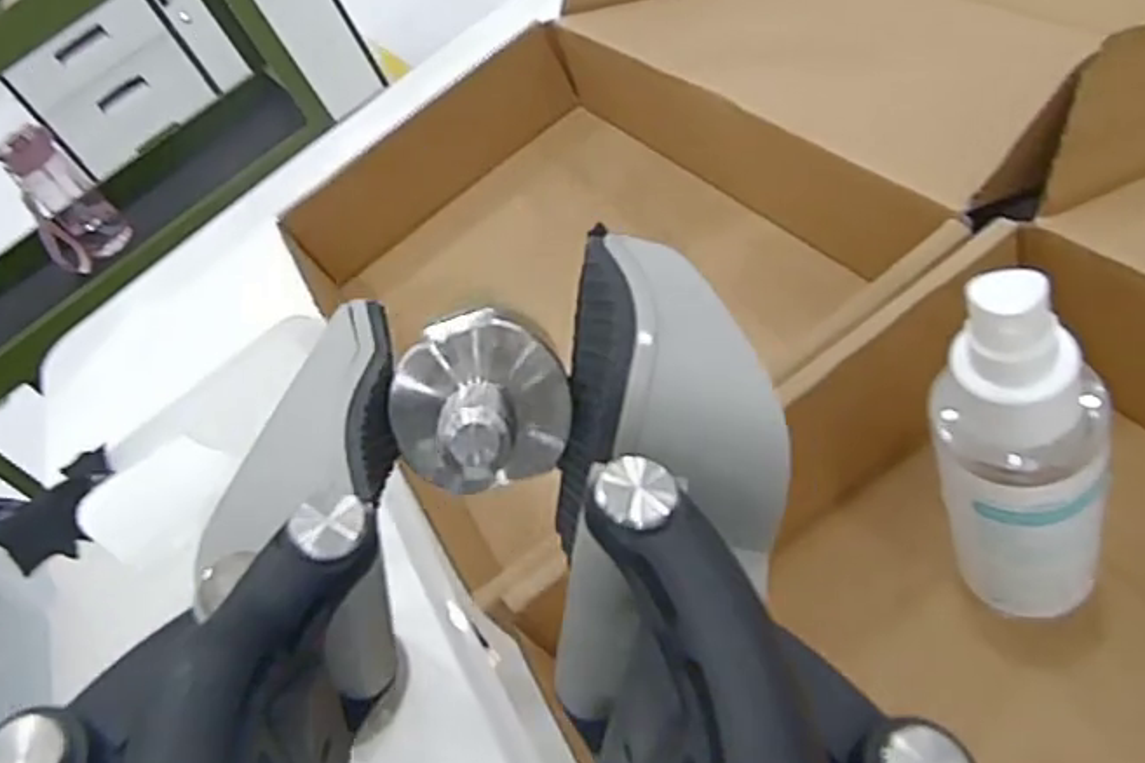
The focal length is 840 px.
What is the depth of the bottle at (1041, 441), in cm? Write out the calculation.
Physical size ≈ 4.0 cm
Edge pixels: (934, 457), (1110, 432)
Apparent size = √((1110 − 934)² + (457 − 432)²) = 178 px
Distance from the camera = focal length × physical size / apparent size = 840 × 4.0 / 178 = 18.9 cm
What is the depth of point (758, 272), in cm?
39.1
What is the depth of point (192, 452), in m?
0.382
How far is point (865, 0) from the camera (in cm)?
48.3
